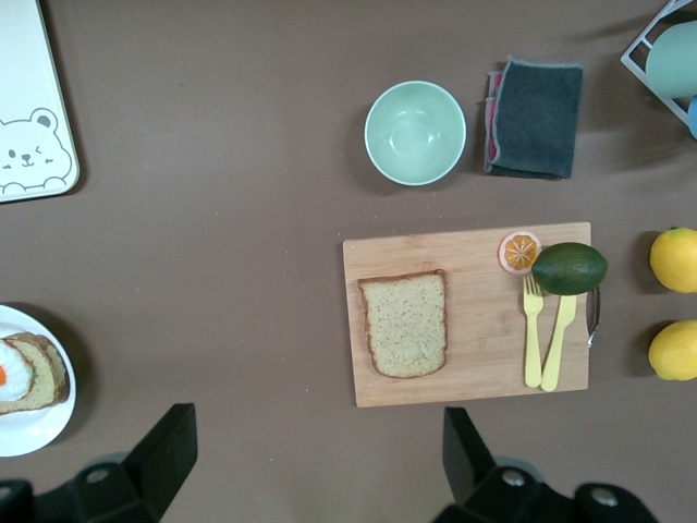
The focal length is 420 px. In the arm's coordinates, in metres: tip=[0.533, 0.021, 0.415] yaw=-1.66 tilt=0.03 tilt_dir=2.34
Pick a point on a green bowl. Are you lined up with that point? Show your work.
Green bowl: at (415, 124)
Spot straight below the gripper: (346, 265)
Gap right in the picture ≈ 0.089 m
Gap up in the picture ≈ 0.180 m
Picture right, in the arm's axes = (cos(yaw), sin(yaw)) = (cos(-1.66), sin(-1.66)) = (-0.089, -0.996)
Picture up, in the arm's axes = (-sin(yaw), cos(yaw)) = (0.996, -0.089)
Move = gap right · picture right + gap up · picture up = 0.089 · (-0.089, -0.996) + 0.180 · (0.996, -0.089) = (0.171, -0.105) m
Target = tip + move = (0.533, 0.021) + (0.171, -0.105) = (0.704, -0.084) m
Distance to move = √(0.171² + (-0.105)²) = 0.201 m
Lined up (within 0.02 m)? 0.201 ≥ 0.02, so no
